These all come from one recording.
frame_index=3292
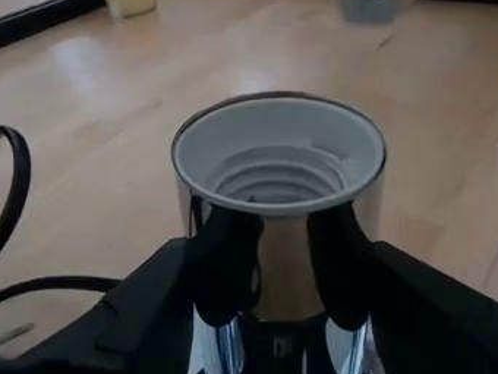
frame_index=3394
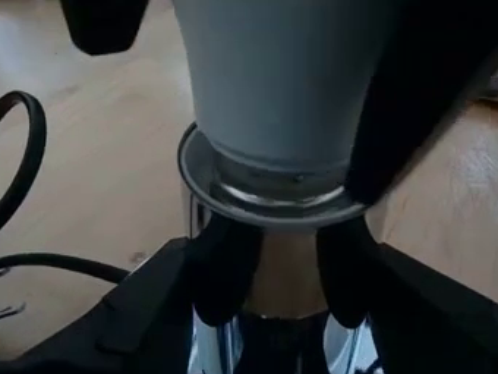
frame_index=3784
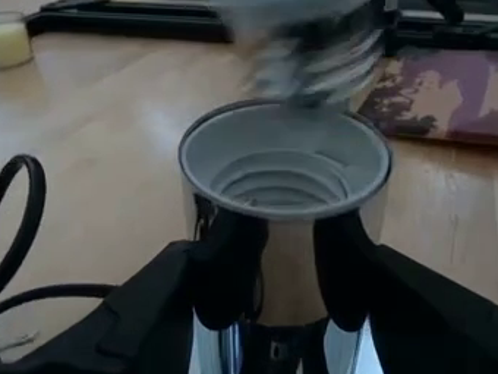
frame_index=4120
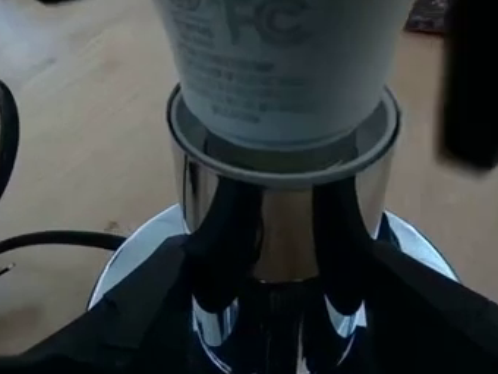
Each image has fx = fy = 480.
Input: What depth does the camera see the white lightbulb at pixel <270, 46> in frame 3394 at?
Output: Looks like 6.2 cm.
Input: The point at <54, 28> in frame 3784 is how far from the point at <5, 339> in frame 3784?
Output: Just about 47.0 cm.
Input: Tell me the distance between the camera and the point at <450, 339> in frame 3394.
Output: I'd estimate 7.1 cm.
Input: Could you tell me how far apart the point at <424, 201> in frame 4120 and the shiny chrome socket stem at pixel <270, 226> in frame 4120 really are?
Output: 11.0 cm
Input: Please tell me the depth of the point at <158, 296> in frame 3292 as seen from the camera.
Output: Somewhere near 7.5 cm.
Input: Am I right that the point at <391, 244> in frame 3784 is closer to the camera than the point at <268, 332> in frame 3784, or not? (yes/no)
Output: no
